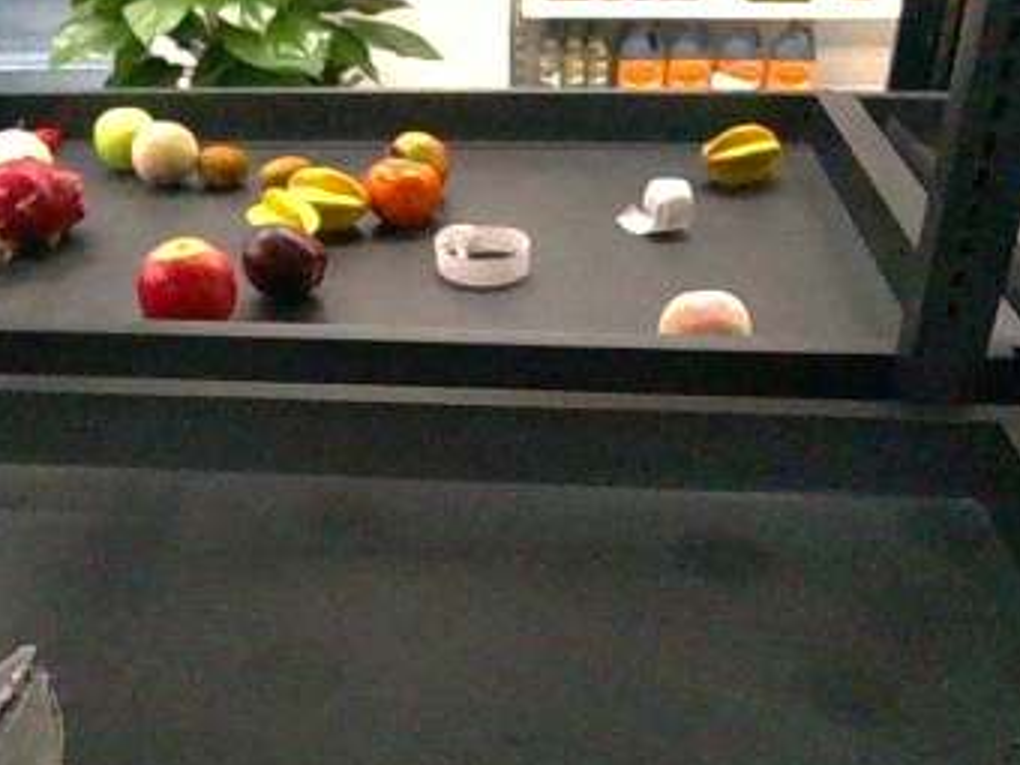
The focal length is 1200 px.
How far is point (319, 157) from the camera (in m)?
1.549
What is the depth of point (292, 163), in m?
1.424
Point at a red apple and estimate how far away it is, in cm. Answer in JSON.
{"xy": [184, 283], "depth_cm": 111.4}
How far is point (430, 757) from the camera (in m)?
0.687
